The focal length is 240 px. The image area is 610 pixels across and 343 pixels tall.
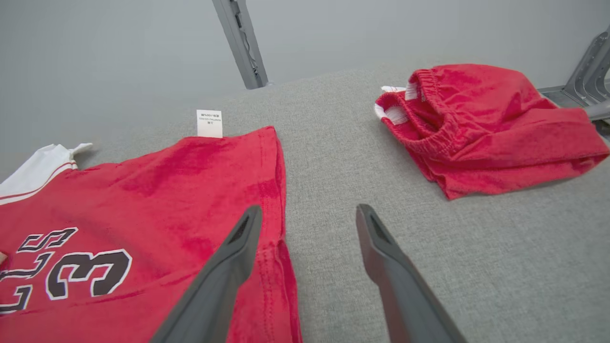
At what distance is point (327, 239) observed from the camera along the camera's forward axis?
181 mm

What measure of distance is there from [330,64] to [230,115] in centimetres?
42.4

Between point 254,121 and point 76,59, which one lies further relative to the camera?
point 76,59

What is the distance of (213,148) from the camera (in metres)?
0.252

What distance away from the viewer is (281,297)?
150 millimetres

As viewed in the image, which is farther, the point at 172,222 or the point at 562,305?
the point at 172,222

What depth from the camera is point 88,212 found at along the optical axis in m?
0.226

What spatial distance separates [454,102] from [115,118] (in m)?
0.849

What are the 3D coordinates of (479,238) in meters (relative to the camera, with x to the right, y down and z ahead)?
(0.126, 0.035, 0.166)

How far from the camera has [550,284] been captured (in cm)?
14.1

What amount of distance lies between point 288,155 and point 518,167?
0.200 meters

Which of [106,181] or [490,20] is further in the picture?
[490,20]

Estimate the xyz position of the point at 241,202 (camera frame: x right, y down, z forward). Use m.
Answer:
(-0.055, 0.011, 0.210)

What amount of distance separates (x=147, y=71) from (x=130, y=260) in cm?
60.6

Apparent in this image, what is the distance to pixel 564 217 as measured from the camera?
165 millimetres

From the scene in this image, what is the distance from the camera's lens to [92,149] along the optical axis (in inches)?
13.19

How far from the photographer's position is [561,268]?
145 millimetres

